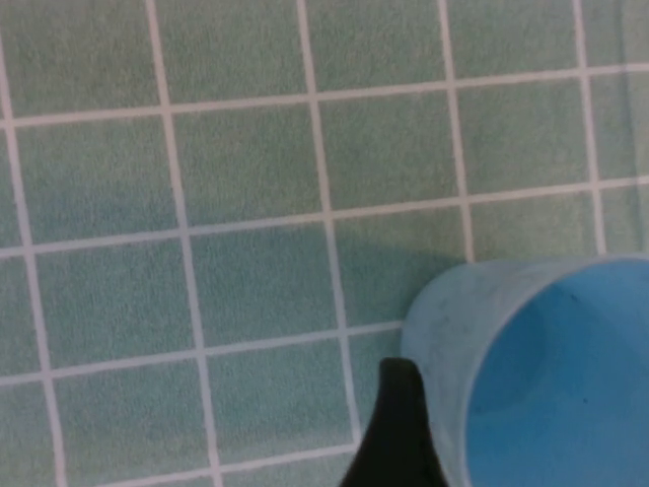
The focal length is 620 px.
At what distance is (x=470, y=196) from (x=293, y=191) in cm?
6.0

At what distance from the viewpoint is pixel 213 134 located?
198 mm

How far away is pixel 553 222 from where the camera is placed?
0.214 metres

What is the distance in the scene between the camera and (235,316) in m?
0.202

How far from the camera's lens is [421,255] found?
0.209 m

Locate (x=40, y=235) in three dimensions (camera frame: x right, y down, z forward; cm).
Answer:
(-8.9, -0.4, 19.3)

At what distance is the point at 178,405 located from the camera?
201 mm

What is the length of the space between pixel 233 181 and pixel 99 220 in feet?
0.143

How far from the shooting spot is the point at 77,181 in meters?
0.194

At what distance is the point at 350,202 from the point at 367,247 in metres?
0.016

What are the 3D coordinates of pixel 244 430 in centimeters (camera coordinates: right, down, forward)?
(-2.7, 6.0, 20.4)

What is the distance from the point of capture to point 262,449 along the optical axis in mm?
206

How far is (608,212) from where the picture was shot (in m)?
0.217

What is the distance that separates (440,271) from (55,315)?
12.5cm

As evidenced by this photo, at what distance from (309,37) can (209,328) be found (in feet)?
0.329

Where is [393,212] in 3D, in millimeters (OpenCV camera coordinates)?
(23, -13, 207)

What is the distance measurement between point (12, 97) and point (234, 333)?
0.100 meters

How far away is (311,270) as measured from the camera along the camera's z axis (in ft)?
0.672
